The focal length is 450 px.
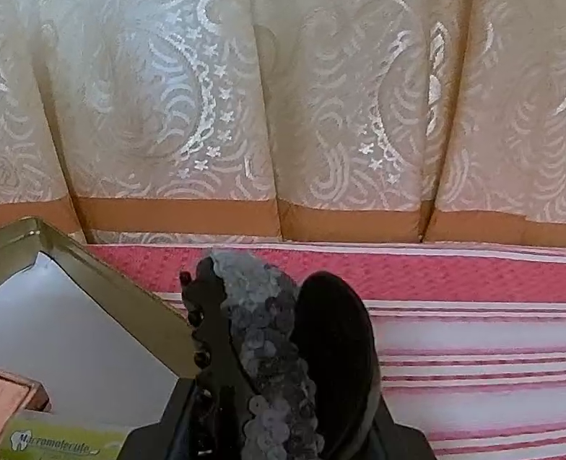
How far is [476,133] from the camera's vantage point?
275mm

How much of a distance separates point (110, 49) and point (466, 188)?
0.263m

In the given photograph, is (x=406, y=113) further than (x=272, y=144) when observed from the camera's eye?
No

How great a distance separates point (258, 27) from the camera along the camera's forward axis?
0.262 m

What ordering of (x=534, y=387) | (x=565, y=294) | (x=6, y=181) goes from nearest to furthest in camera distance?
(x=534, y=387), (x=565, y=294), (x=6, y=181)

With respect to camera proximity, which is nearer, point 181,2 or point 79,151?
point 181,2

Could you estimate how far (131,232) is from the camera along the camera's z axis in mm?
329

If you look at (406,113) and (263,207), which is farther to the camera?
(263,207)

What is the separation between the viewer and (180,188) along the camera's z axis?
0.309 meters

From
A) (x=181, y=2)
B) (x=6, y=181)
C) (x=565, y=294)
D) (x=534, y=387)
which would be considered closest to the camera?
(x=534, y=387)

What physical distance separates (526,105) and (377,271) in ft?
0.517

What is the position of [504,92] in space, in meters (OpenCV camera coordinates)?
(0.145, -0.093, 0.258)

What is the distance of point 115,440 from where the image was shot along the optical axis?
0.138m

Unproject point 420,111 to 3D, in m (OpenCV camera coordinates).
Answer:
(0.090, -0.079, 0.276)

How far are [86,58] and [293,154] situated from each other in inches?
6.25

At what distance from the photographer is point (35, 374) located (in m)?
0.193

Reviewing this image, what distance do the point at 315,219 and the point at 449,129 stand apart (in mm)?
116

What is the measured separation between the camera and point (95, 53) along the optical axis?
0.861ft

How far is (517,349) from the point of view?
0.225 metres

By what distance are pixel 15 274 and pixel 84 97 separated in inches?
5.15

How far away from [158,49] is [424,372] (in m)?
0.243

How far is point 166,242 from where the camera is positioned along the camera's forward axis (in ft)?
1.075

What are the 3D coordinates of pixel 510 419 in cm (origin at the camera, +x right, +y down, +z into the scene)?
(11.2, 8.9, 18.1)
